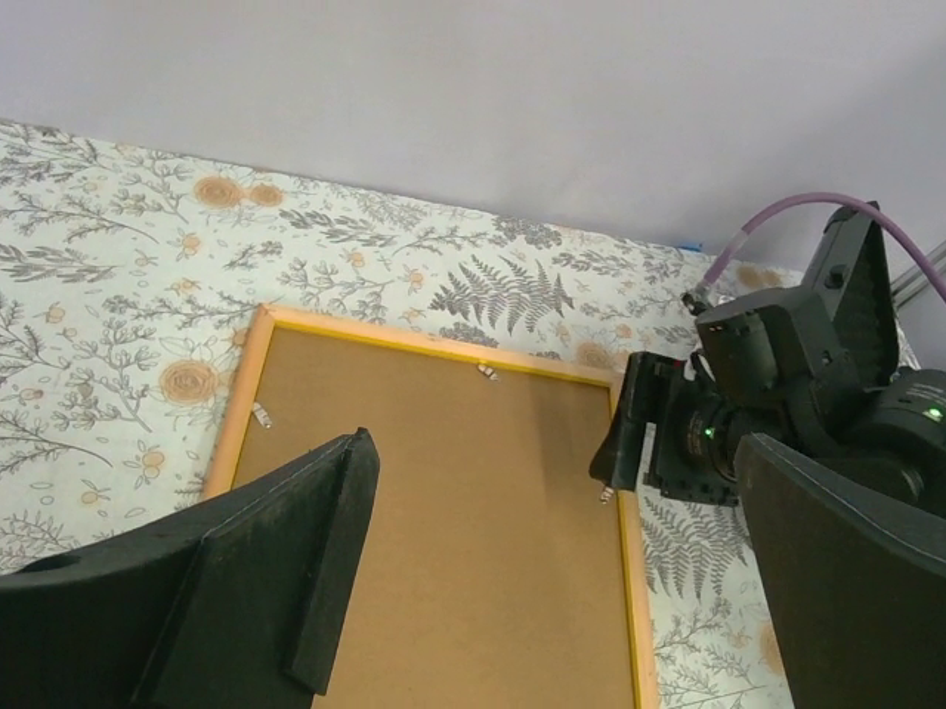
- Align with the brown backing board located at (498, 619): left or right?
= left
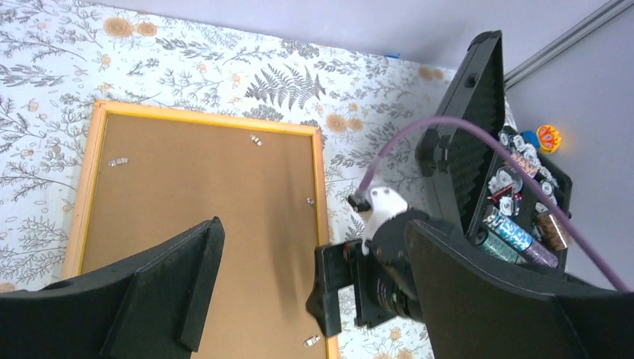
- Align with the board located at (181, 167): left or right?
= left
